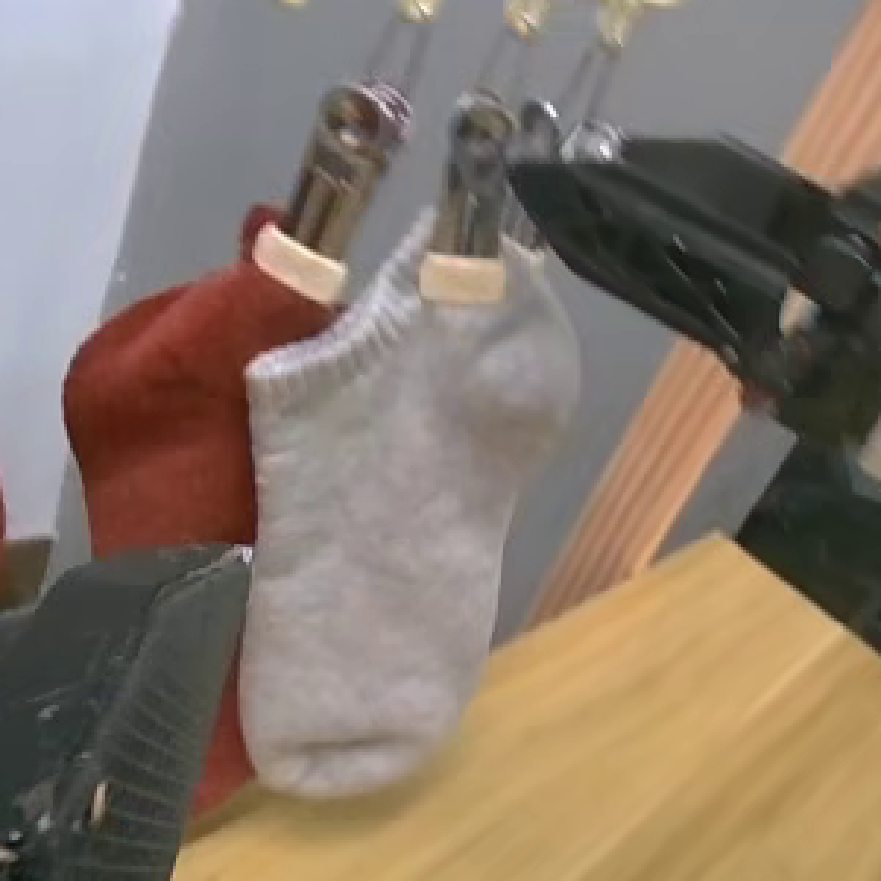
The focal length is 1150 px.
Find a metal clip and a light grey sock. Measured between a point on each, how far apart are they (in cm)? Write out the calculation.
Metal clip: at (469, 220), depth ≈ 25.4 cm
Light grey sock: at (405, 425), depth ≈ 29.3 cm
Difference across the image ≈ 4.4 cm
Depth difference = 29.3 − 25.4 = 3.9 cm
Straight-line distance = √(difference across the image² + depth difference²) = √(4.4² + 3.9²) = 5.9 cm
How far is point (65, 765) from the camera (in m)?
0.064
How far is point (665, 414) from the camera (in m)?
0.603
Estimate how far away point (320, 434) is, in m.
0.285
